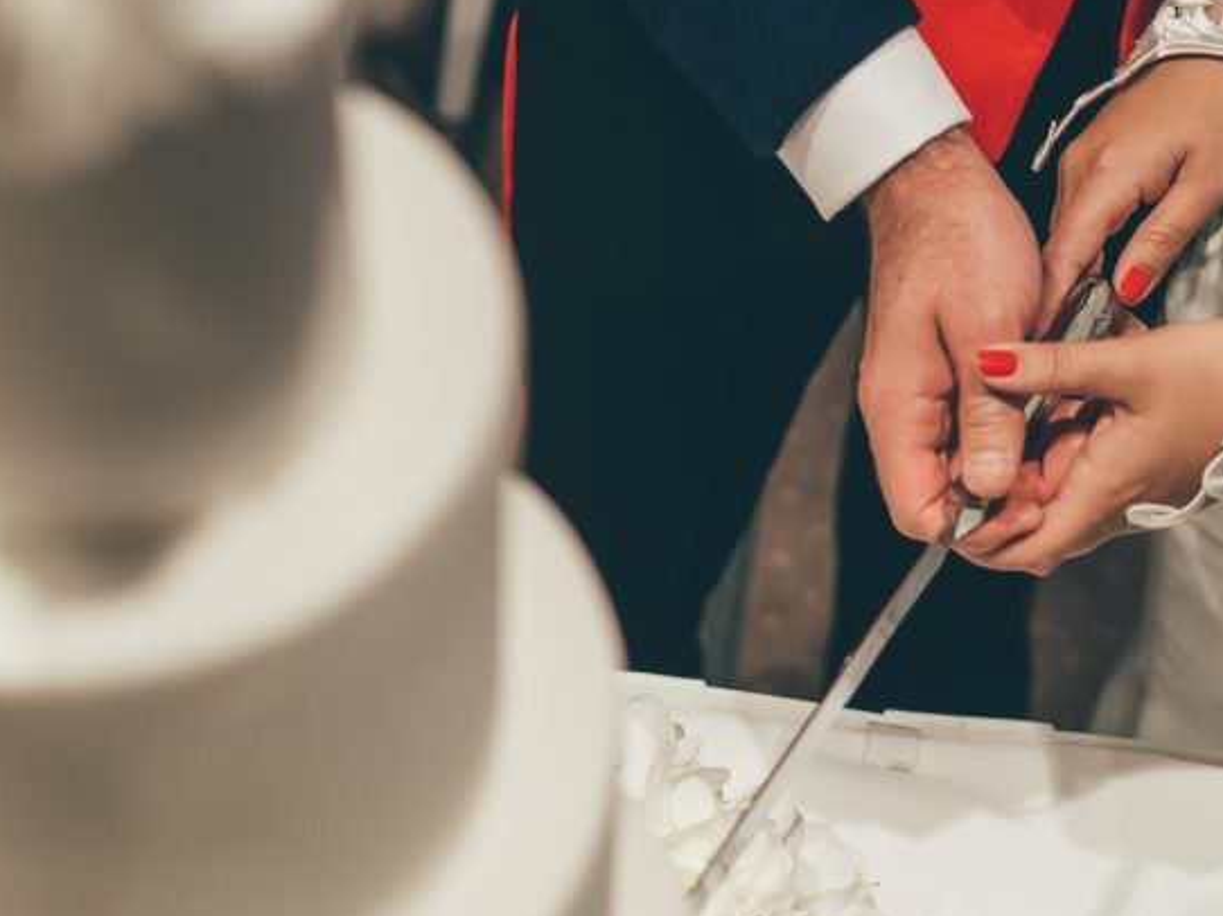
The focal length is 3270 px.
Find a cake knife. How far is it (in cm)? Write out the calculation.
Pixel: (903, 596)
Endpoints: (693, 903), (1111, 292)
Size in the image = √((1111 − 693)² + (903 − 292)²) = 740 px
Actual size ≈ 26.7 cm
Depth = focal length × actual size / size in the image = 3270 × 26.7 / 740 = 118.0 cm
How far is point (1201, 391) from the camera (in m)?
1.273
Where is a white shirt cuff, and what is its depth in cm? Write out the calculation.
Pixel: (872, 122)
Endpoints: (799, 183), (939, 62)
Size in the image = √((939 − 799)² + (183 − 62)²) = 185 px
Actual size ≈ 7.9 cm
Depth = focal length × actual size / size in the image = 3270 × 7.9 / 185 = 139.6 cm
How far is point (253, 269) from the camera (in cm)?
65.6
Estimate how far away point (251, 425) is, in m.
0.667
